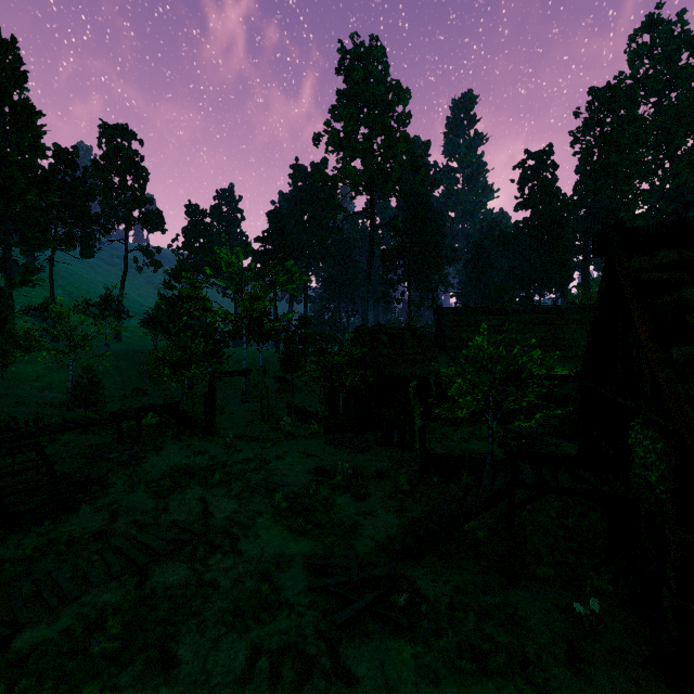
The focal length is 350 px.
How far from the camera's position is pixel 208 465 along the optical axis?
48.0 feet

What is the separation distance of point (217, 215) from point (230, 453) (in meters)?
56.8

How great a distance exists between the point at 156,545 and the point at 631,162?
69.0m

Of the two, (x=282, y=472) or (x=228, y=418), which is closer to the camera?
(x=282, y=472)

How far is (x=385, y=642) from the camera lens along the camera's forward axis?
20.1 ft

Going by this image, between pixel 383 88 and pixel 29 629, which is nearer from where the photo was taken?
pixel 29 629

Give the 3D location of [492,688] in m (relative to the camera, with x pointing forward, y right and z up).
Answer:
(5.40, 2.27, -5.31)

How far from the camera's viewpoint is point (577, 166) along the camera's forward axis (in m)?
62.8

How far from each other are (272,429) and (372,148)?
46.8m

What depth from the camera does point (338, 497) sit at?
1141 cm

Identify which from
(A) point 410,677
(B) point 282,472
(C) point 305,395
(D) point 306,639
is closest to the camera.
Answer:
(A) point 410,677

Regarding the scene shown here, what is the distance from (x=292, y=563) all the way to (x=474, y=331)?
21.6 m

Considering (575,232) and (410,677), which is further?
(575,232)

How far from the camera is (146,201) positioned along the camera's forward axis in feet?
158

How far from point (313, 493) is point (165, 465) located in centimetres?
717

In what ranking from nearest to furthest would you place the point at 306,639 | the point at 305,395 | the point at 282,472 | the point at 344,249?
the point at 306,639 → the point at 282,472 → the point at 305,395 → the point at 344,249

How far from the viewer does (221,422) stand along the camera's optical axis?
894 inches

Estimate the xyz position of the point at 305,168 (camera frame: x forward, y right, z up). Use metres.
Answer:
(66.94, -8.05, 34.41)

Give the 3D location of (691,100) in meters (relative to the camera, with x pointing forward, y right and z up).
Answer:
(47.31, 46.94, 33.64)

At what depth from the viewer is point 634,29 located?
184 feet

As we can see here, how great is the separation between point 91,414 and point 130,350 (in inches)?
802

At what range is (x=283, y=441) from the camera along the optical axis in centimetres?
1853

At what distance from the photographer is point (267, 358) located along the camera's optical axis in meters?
52.8
